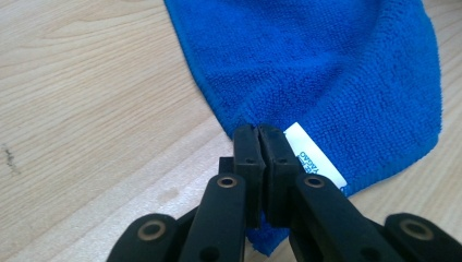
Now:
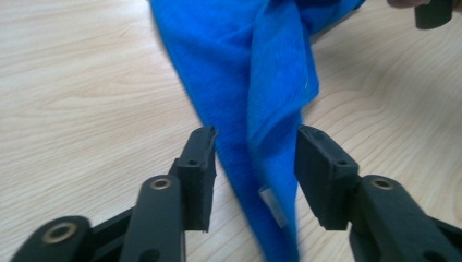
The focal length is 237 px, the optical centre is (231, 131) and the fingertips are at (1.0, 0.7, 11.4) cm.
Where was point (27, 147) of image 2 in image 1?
[38, 80]
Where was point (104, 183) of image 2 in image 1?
[120, 112]
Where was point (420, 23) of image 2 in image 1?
out of view
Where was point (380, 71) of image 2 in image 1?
out of view
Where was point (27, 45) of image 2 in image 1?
out of view
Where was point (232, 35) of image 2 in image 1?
out of view
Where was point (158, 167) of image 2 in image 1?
[177, 92]
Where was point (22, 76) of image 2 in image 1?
[20, 4]
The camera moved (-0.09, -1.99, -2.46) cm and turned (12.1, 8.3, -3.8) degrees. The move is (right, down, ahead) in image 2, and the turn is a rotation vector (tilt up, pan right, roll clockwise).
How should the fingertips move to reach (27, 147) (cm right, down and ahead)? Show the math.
Match in image 1: (38, 80)
Lens distortion: small
Corrected for the turn = (38, 80) rotated by (-12.1, -8.3, 3.8) degrees = (-17, 112)
Shift in x = -17 - 27 = -44 px
Pixels from centre = -17 - 231 = -248 px
Depth = (focal length * move right - pixels from centre * move ahead) / shift = (237 * (-0.09) - (-248) * (-2.46)) / (-44) = (-21.33 - 610.08) / (-44) = -631.41 / (-44) = 14.4 cm
Right of the camera = (x - centre x) * depth / focal length = (27 - 231) * 14.4 / 237 = -12.4 cm
Down from the camera = (y - centre y) * depth / focal length = (147 - 131) * 14.4 / 237 = 1.0 cm
Offset = (right, down, depth) - fingertips = (-12.4, 1.0, 14.4) - (1.0, 0.7, 11.4) = (-13.4, 0.3, 3.0) cm
Would the fingertips close on that exact spot? no
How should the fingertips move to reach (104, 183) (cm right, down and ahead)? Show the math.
Match in image 1: (120, 112)
Lens distortion: small
Corrected for the turn = (120, 112) rotated by (-12.1, -8.3, 3.8) degrees = (74, 154)
Shift in x = 74 - 104 = -30 px
Pixels from centre = 74 - 231 = -157 px
Depth = (focal length * move right - pixels from centre * move ahead) / shift = (237 * (-0.09) - (-157) * (-2.46)) / (-30) = (-21.33 - 386.22) / (-30) = -407.55 / (-30) = 13.6 cm
Right of the camera = (x - centre x) * depth / focal length = (104 - 231) * 13.6 / 237 = -7.3 cm
Down from the camera = (y - centre y) * depth / focal length = (183 - 131) * 13.6 / 237 = 3.0 cm
Offset = (right, down, depth) - fingertips = (-7.3, 3.0, 13.6) - (1.0, 0.7, 11.4) = (-8.3, 2.3, 2.2) cm
Would the fingertips close on that exact spot? no
